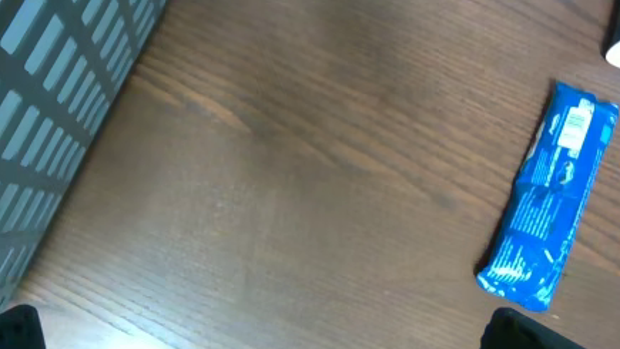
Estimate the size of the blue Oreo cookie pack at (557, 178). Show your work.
Actual size ≈ 18.5 cm
Edge pixels: (509, 300), (591, 95)
Size in pixels = √((591 - 509)² + (300 - 95)²) = 221 px
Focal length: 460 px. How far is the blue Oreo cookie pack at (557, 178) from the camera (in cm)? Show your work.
Depth = focal length × actual size / size in pixels = 460 × 18.5 / 221 = 38.5 cm
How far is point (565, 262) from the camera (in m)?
0.39
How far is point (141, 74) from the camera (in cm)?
38.6
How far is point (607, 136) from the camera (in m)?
0.38
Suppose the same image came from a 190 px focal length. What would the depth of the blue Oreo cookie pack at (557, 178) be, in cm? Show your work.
Depth = focal length × actual size / size in pixels = 190 × 18.5 / 221 = 15.9 cm
